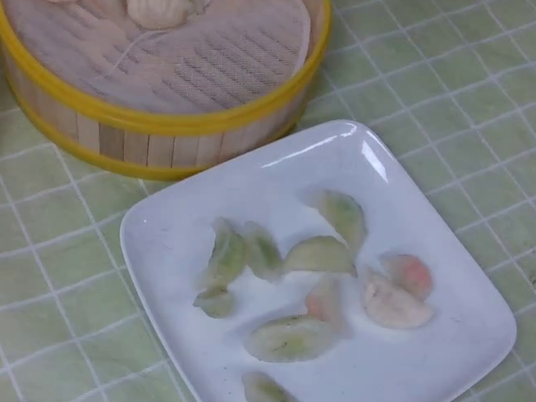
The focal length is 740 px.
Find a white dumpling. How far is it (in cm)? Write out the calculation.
Position in the image: (292, 340)
Endpoints: (244, 344), (334, 334)
Apparent size = sqrt((334 - 244)**2 + (344 - 334)**2) = 91 px
Physical size ~ 6.5 cm
Depth = focal length * physical size / apparent size = 740 * 6.5 / 91 = 52.9 cm
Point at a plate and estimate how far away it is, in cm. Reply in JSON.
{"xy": [391, 374], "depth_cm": 52.5}
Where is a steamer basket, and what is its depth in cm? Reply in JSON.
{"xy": [143, 144], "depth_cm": 53.5}
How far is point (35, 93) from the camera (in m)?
0.54
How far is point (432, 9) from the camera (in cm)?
69.6
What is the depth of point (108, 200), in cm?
55.8
